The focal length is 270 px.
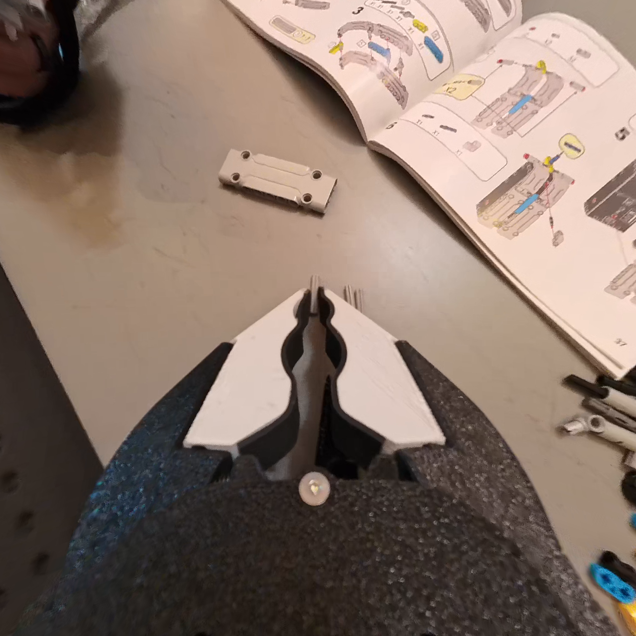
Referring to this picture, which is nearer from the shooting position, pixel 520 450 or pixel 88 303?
pixel 520 450

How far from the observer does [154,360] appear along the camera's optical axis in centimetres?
15.7

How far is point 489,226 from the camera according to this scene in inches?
5.72

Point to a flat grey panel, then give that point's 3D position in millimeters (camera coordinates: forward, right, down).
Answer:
(278, 182), at (163, -24, -83)

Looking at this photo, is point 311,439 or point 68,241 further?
point 68,241

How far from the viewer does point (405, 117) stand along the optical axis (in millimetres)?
163

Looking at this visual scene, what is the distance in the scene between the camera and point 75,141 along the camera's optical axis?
0.628 ft

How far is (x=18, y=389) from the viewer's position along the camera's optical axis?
145 mm

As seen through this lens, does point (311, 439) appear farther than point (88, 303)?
No

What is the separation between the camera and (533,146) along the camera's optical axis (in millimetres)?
147

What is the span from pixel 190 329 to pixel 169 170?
11.2 centimetres

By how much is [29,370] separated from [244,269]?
5.28 inches

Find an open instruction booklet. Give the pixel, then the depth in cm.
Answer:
(481,120), 15.1 cm

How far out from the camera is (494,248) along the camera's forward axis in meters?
0.144

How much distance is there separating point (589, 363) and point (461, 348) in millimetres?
62

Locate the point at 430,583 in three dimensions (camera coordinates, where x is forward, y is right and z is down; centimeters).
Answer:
(4.0, 1.7, 4.0)

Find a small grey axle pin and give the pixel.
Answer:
(315, 287)

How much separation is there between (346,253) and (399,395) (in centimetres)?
10.3

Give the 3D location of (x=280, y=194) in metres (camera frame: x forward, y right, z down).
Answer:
(0.162, -0.023, -0.075)

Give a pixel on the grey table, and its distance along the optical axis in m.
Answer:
[206,275], 0.164 m

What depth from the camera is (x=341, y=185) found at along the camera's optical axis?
167 millimetres
